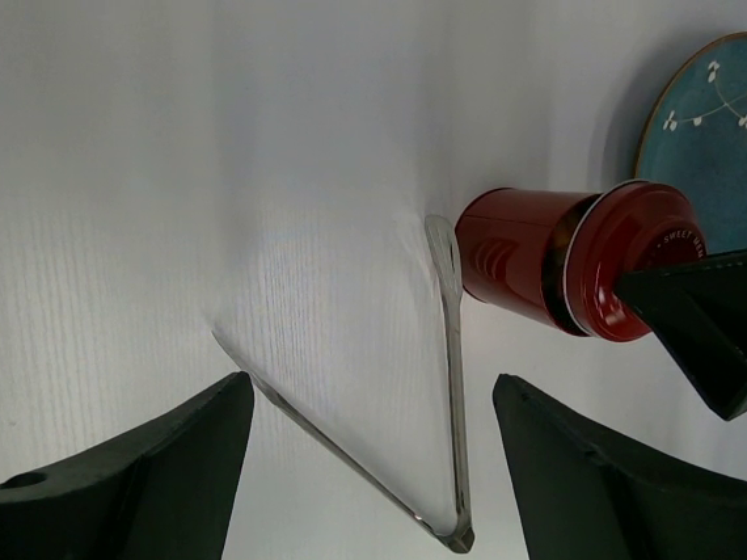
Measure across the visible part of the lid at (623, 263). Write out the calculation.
Physical size ≈ 8.3 cm
Edge pixels: (579, 324), (677, 191)
Size in the image = √((677 - 579)² + (324 - 191)²) = 165 px
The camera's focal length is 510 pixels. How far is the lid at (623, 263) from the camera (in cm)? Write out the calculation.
Distance from the camera = focal length · physical size / size in the image = 510 · 8.3 / 165 = 25.7 cm
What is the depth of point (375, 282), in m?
0.351
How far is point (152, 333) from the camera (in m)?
0.305
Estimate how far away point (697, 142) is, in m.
0.418
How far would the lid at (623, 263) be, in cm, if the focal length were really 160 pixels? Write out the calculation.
Distance from the camera = focal length · physical size / size in the image = 160 · 8.3 / 165 = 8.0 cm
